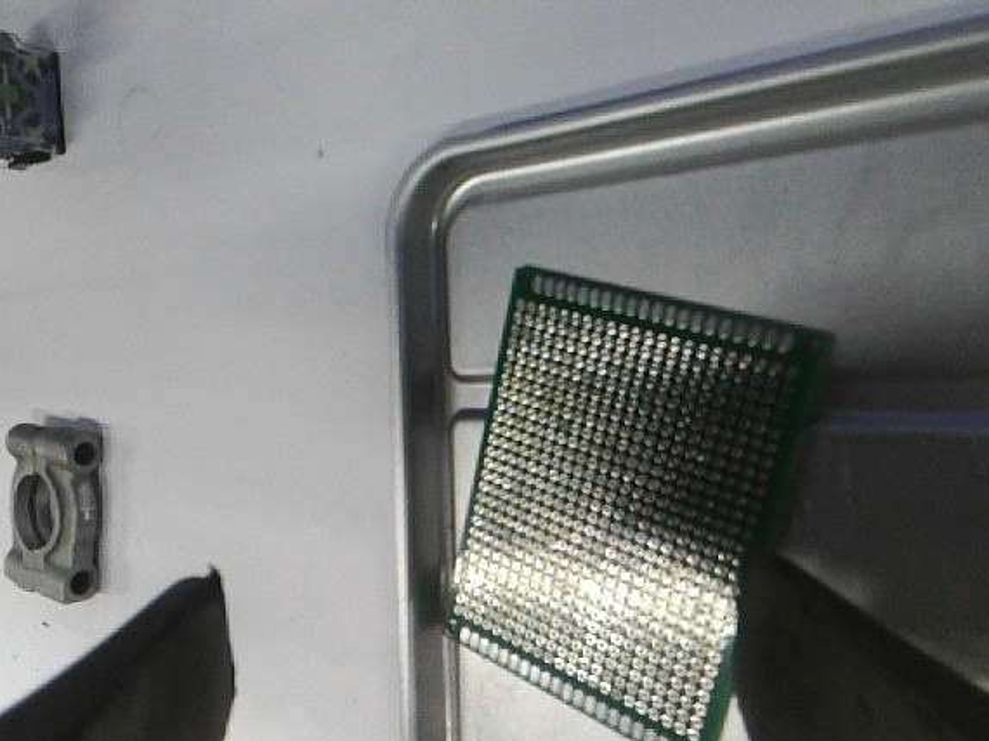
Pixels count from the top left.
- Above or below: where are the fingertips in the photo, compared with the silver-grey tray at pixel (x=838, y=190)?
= Below.
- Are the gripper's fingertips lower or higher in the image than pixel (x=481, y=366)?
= Lower.
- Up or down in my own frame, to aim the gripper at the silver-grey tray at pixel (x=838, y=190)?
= Up.
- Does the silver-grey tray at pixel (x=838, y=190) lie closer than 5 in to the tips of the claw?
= Yes.
